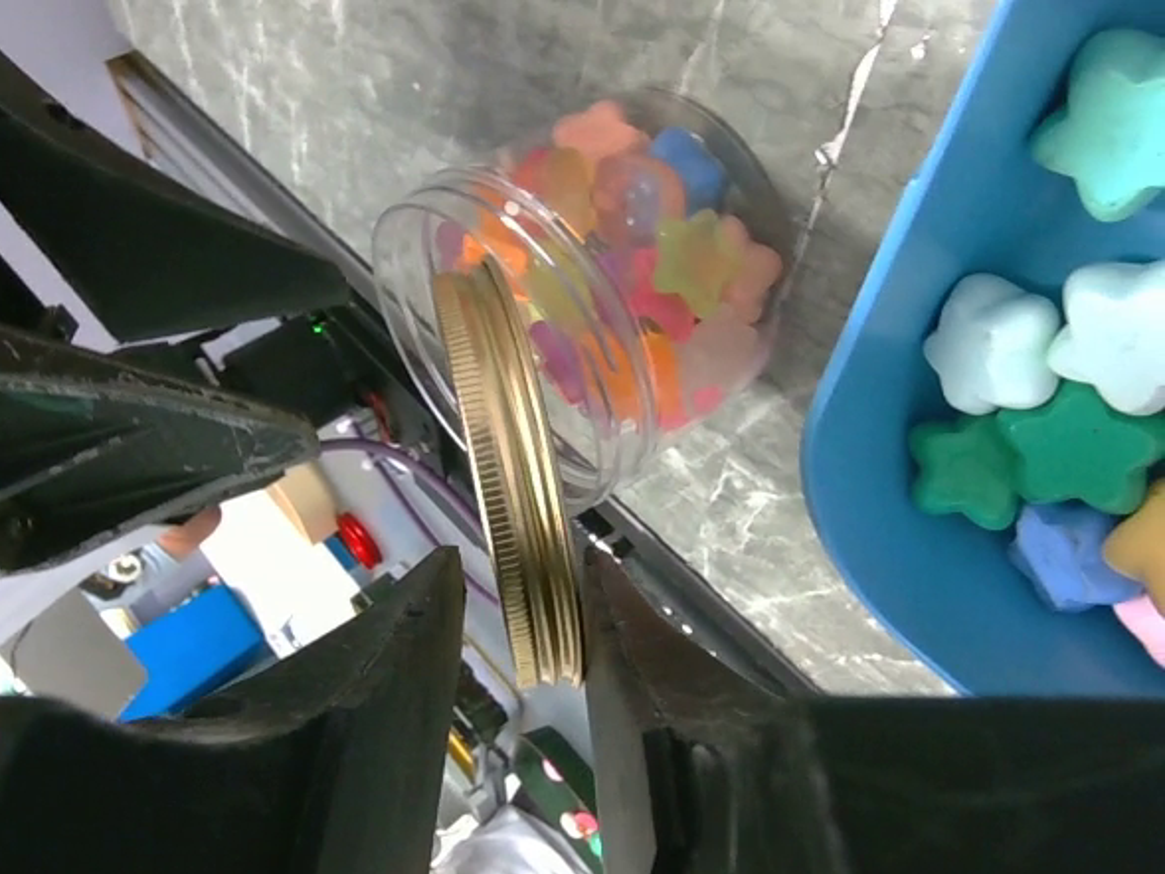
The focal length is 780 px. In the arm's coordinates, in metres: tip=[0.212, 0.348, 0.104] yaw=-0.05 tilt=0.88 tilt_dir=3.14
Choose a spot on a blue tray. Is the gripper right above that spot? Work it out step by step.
Blue tray: pixel (982, 208)
Going straight down, the gripper lands at: (819, 358)
Offset right in the picture ~ 0.026 m
Offset up in the picture ~ 0.063 m
Picture right, in the arm's axes = (cos(yaw), sin(yaw)) = (cos(-0.05), sin(-0.05)) = (0.999, -0.050)
Picture up, in the arm's axes = (-sin(yaw), cos(yaw)) = (0.050, 0.999)
Move = offset right * picture right + offset up * picture up = 0.026 * (0.999, -0.050) + 0.063 * (0.050, 0.999) = (0.029, 0.062) m
Target = tip + move = (0.212, 0.348) + (0.029, 0.062) = (0.241, 0.410) m
Distance to move = sqrt(0.029**2 + 0.062**2) = 0.068 m
Lined up (within 0.02 m)? 0.068 >= 0.02, so no
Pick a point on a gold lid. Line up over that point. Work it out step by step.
Gold lid: pixel (481, 327)
Going straight down, the gripper lands at: (819, 358)
Offset right in the picture ~ -0.015 m
Offset up in the picture ~ 0.047 m
Picture right, in the arm's axes = (cos(yaw), sin(yaw)) = (cos(-0.05), sin(-0.05)) = (0.999, -0.050)
Picture up, in the arm's axes = (-sin(yaw), cos(yaw)) = (0.050, 0.999)
Move = offset right * picture right + offset up * picture up = -0.015 * (0.999, -0.050) + 0.047 * (0.050, 0.999) = (-0.013, 0.048) m
Target = tip + move = (0.212, 0.348) + (-0.013, 0.048) = (0.199, 0.396) m
Distance to move = sqrt((-0.013)**2 + 0.048**2) = 0.050 m
Lined up before the move (within 0.02 m)? 0.050 >= 0.02, so no
